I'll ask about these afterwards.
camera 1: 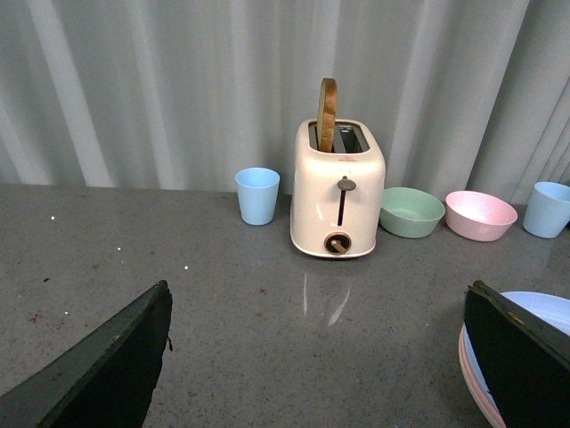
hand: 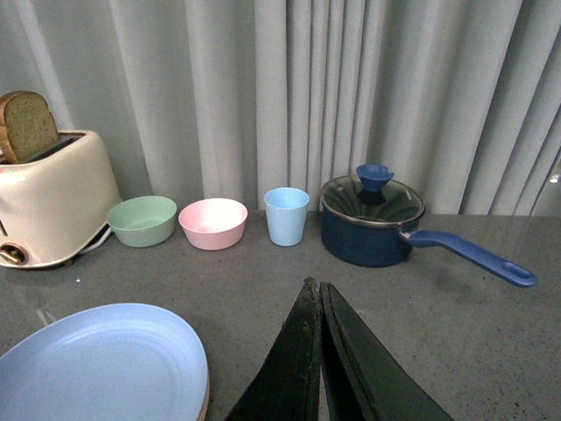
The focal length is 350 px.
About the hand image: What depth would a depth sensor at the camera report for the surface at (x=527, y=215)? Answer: 713 mm
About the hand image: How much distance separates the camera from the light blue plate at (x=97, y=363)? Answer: 379 mm
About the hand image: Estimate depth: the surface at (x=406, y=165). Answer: 664 mm
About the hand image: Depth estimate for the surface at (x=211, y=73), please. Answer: 574 mm
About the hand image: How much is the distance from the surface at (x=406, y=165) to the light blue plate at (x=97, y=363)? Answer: 584 mm
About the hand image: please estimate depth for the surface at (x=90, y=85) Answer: 623 mm
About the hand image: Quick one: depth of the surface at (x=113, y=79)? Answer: 627 mm
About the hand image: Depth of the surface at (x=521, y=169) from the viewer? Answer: 668 mm
